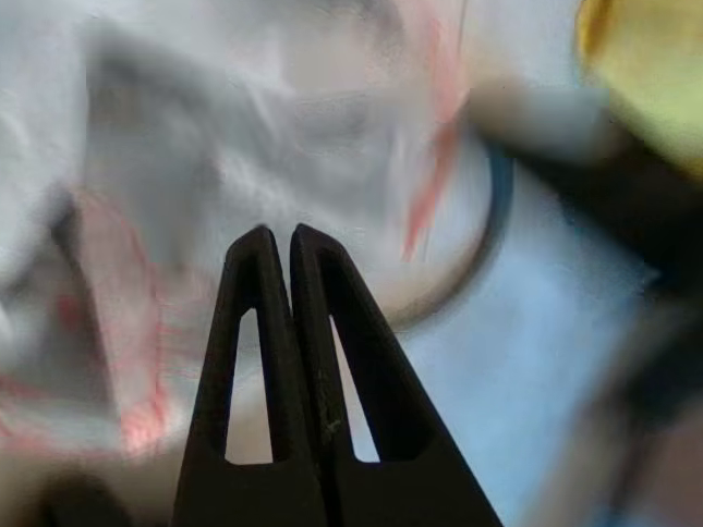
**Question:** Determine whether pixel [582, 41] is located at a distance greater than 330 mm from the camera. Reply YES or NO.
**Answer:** YES.

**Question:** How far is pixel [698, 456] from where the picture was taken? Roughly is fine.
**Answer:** 1227 mm.

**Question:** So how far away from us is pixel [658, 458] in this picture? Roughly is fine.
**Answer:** 1285 mm.

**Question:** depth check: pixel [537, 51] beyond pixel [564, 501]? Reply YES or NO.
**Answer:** NO.

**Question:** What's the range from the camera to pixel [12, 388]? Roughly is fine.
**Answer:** 281 mm.

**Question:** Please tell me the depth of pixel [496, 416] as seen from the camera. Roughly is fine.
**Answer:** 1041 mm.

